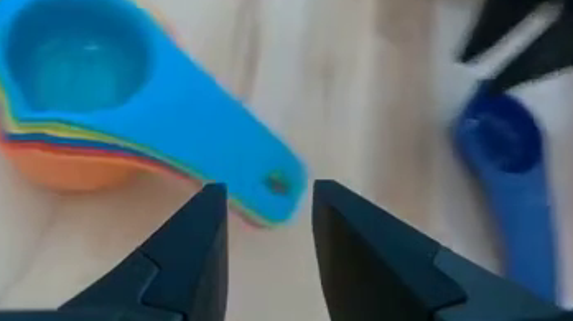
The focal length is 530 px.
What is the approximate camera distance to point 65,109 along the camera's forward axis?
0.196m

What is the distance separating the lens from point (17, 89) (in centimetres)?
17.8

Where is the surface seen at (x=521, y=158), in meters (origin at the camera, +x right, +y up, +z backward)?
(0.129, 0.002, -0.315)

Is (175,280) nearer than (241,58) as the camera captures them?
Yes

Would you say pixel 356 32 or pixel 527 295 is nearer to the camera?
pixel 527 295

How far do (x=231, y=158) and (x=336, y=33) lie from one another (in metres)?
0.166

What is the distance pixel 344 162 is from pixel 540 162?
0.109 meters

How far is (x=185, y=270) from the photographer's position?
68mm

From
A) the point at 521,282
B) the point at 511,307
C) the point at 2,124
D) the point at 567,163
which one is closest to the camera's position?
the point at 511,307

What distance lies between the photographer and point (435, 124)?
1.087 ft

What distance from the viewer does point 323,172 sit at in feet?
0.955

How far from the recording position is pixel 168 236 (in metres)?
0.079

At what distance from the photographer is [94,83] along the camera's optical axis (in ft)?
0.675

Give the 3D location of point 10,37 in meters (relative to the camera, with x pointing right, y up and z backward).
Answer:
(-0.102, 0.045, -0.183)

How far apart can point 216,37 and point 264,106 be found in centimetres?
5.1

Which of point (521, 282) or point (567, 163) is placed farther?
point (567, 163)

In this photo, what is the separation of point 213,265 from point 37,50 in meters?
0.160

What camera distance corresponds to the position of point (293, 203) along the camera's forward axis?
0.211 metres

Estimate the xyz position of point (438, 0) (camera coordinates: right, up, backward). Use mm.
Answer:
(105, 113, -380)

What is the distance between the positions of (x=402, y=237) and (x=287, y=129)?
215mm

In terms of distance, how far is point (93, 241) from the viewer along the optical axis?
0.233m

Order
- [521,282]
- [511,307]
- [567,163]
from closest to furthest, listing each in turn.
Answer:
[511,307], [521,282], [567,163]

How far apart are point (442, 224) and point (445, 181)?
0.086 ft
